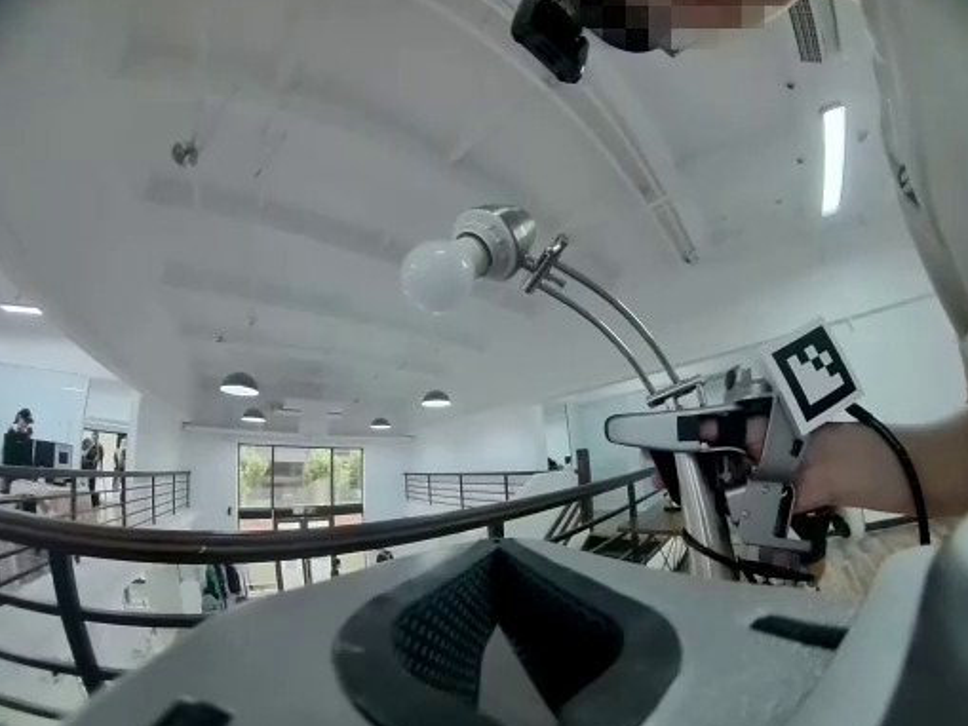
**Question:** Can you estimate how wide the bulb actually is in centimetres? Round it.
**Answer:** Around 5 cm.

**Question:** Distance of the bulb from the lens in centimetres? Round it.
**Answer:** Around 18 cm.

